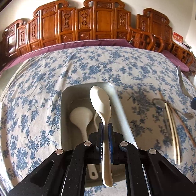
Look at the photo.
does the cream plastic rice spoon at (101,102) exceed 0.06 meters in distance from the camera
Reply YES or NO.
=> YES
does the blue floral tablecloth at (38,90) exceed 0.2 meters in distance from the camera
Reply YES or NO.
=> YES
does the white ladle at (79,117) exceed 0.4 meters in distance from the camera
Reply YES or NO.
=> NO
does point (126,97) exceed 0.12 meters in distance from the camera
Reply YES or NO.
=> YES
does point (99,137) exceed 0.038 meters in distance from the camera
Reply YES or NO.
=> YES
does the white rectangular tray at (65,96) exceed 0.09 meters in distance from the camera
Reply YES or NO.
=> YES
